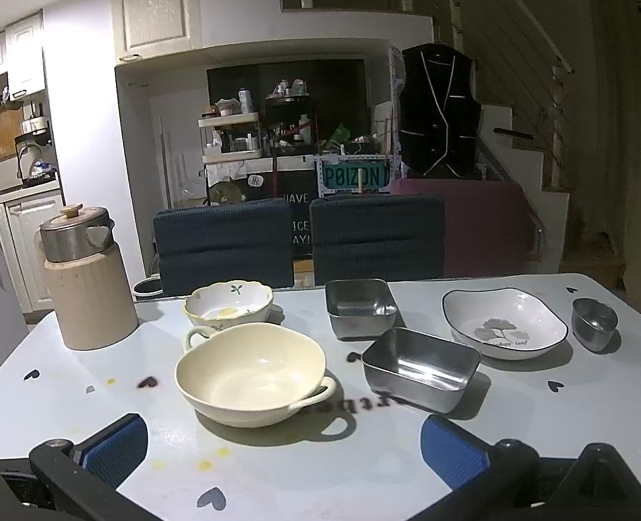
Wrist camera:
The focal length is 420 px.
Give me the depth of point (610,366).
About 50.5 cm from the camera.
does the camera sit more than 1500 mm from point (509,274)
Yep.
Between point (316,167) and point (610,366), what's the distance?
Looks like 187.8 cm.
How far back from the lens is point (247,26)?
About 185.6 cm from the camera.
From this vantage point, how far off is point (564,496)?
Its depth is about 6.2 cm.
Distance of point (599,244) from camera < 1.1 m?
Nope.
